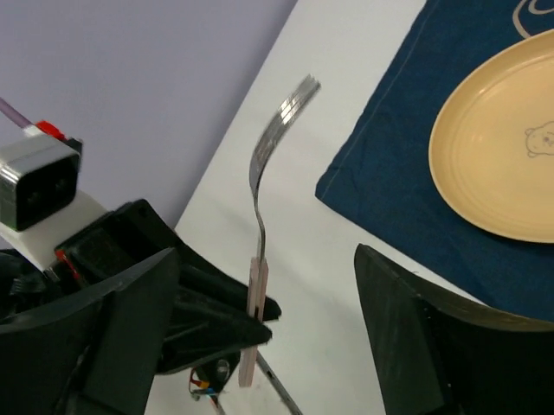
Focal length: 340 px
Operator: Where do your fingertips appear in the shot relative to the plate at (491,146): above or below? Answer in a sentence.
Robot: In the shot, the fingertips are below the plate at (491,146).
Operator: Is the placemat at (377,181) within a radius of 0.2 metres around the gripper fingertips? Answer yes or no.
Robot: no
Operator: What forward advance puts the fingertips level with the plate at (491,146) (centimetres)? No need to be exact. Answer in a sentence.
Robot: The plate at (491,146) lies ahead of the gripper tips, along the gripper axis, by 17 centimetres.
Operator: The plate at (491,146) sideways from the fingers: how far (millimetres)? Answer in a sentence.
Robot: The lateral move that lines the hand up with the plate at (491,146) is 211 millimetres to the right.
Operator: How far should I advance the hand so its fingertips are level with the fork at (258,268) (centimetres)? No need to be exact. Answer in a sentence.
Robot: The along-axis distance from the fingertips to the fork at (258,268) works out to 2 centimetres.
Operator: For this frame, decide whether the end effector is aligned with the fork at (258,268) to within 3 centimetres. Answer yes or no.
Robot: no
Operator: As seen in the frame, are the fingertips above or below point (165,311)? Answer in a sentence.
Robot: The fingertips appear above point (165,311) in the frame.
